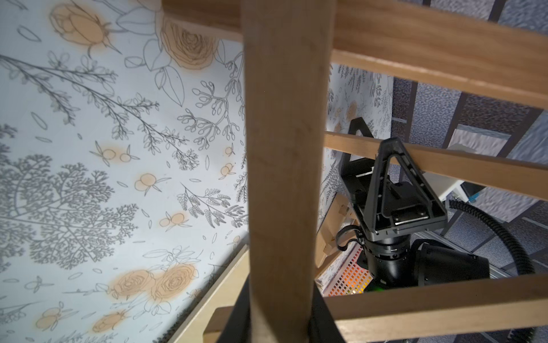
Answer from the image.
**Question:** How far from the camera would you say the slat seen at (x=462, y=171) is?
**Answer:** 16.1 cm

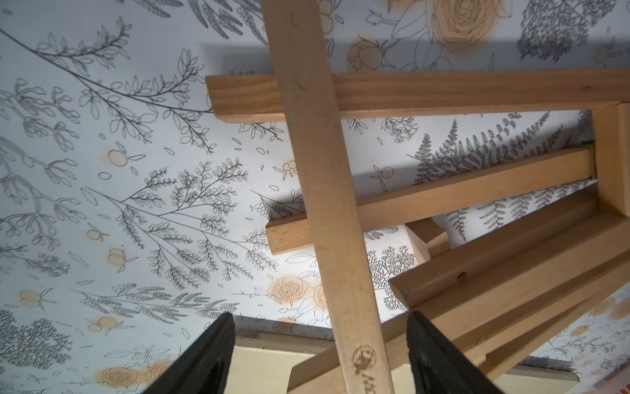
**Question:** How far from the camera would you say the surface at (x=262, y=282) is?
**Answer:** 17.5 cm

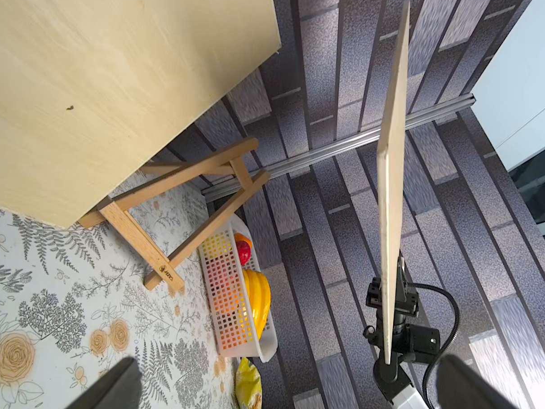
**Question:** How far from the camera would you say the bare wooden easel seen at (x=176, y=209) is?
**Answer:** 73.3 cm

